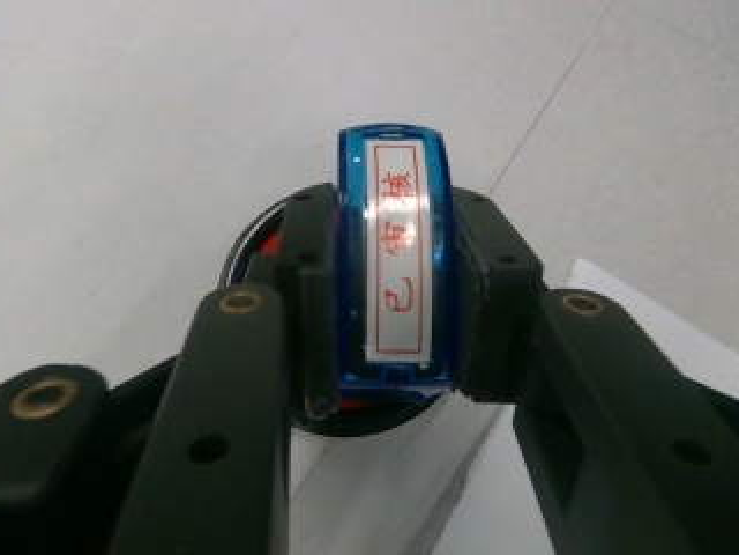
Question: Can you tell if the red-lettered label at (398, 264) is closer to the camera than pixel (617, 223)? Yes or no?
Answer: Yes

Question: what is distance between pixel (308, 200) and the red-lettered label at (398, 264)
(Unit: meters)
Answer: 0.027 meters

Question: Who's closer to the camera, pixel (590, 70) or pixel (451, 438)?
Answer: Pixel (451, 438).

Question: Camera distance of pixel (481, 447)? (Unit: meters)
Answer: About 0.134 meters.

Question: Work out how far pixel (142, 294) is from the camera's viewpoint. (Unit: meters)
Answer: I'd say 0.140 meters.

